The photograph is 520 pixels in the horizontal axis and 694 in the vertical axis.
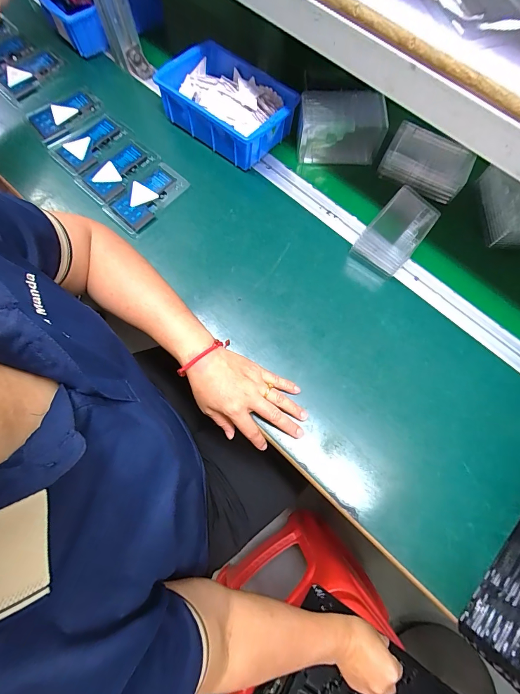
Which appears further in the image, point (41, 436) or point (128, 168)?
point (128, 168)

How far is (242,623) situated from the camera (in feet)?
1.184

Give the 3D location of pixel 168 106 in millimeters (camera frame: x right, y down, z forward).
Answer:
(-148, -387, 521)

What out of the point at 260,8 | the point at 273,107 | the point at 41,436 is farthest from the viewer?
the point at 273,107

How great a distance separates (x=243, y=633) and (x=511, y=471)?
14.62 inches

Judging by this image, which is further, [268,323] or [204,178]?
[204,178]

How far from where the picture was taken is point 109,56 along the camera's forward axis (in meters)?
0.598

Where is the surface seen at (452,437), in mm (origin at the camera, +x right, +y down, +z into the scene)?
(248, 117, 416)

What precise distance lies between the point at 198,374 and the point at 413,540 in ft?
1.050

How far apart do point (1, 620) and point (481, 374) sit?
515 mm

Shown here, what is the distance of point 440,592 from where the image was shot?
0.362 m

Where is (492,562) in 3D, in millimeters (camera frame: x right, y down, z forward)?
(266, 247, 371)

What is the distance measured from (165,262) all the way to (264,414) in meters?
0.267

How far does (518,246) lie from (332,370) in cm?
35.5

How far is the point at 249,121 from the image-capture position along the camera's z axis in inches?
20.39

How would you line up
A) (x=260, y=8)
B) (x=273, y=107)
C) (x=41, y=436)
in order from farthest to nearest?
(x=273, y=107) → (x=260, y=8) → (x=41, y=436)

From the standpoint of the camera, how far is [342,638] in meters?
0.427

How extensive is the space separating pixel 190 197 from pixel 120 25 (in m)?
0.319

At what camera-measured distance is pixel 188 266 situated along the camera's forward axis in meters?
0.474

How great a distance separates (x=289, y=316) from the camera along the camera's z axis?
17.93 inches

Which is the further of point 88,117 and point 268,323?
point 88,117

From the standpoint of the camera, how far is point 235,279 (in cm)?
46.8

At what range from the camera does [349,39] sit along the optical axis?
0.330m
